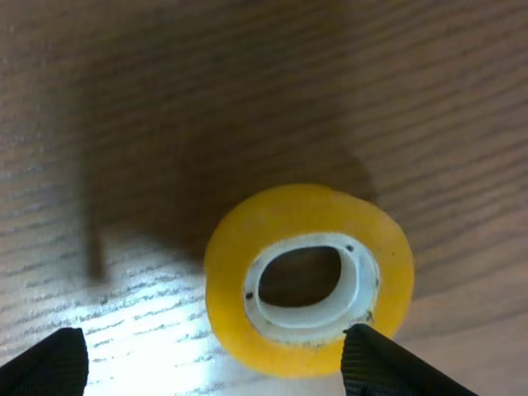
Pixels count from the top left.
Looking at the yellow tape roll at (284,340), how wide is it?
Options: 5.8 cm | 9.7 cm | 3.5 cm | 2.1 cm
5.8 cm
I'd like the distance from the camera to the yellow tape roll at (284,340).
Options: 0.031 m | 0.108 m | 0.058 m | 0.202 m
0.108 m
